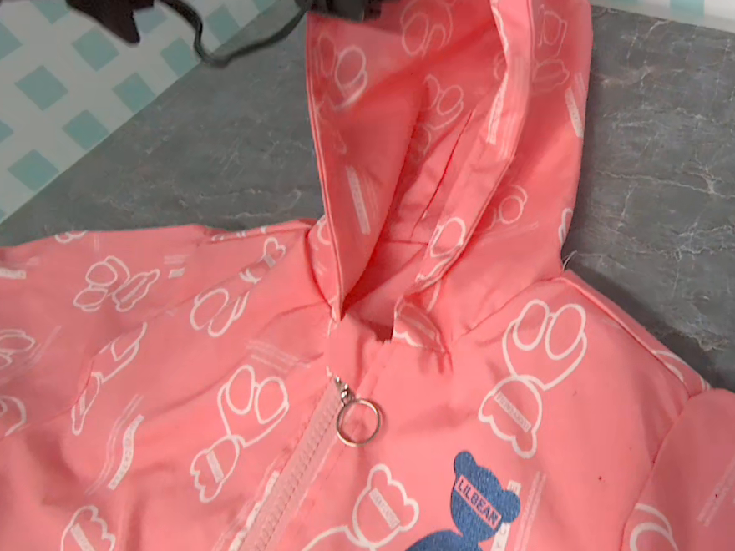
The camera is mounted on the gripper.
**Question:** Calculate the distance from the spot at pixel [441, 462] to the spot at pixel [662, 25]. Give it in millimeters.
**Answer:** I get 345 millimeters.

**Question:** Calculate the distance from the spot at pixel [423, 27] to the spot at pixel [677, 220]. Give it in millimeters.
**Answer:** I get 193 millimeters.

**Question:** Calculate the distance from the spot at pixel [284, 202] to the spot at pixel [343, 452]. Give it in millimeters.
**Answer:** I get 216 millimeters.

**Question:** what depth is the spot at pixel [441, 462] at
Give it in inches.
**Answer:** I'd say 10.2 inches.

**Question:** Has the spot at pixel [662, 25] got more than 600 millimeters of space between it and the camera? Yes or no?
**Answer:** no

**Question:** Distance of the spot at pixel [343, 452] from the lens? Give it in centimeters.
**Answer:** I'd estimate 28.9 centimeters.

